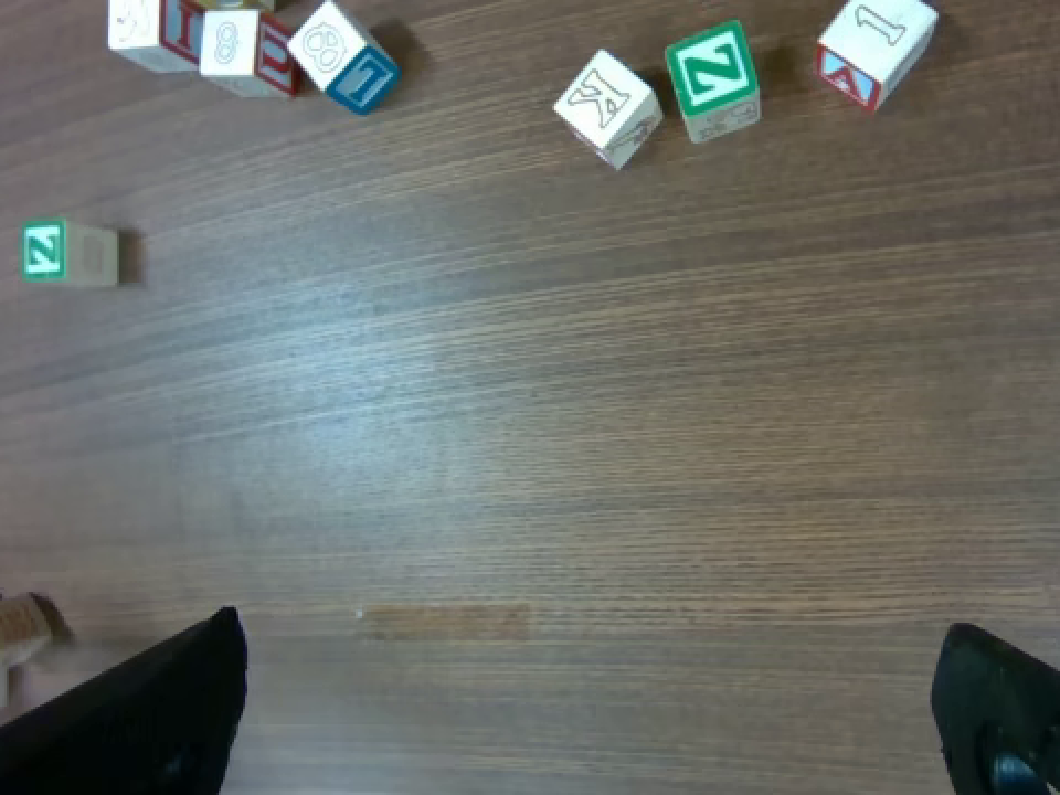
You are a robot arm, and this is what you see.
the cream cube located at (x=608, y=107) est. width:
0.036 metres
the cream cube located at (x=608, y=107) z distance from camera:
0.280 metres
